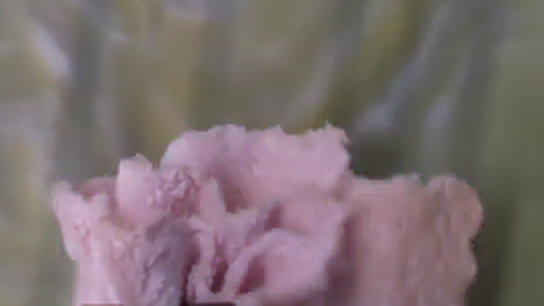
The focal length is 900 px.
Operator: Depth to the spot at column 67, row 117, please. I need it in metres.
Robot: About 0.273 m
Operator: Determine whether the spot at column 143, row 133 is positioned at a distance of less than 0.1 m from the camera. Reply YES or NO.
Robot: NO
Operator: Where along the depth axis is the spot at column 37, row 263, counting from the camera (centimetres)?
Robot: About 27.9 cm
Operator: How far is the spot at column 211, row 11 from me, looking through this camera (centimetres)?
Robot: About 27.1 cm
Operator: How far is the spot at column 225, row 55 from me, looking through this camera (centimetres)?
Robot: About 27.3 cm
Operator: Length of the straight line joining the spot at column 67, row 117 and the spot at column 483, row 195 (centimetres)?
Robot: About 12.8 cm
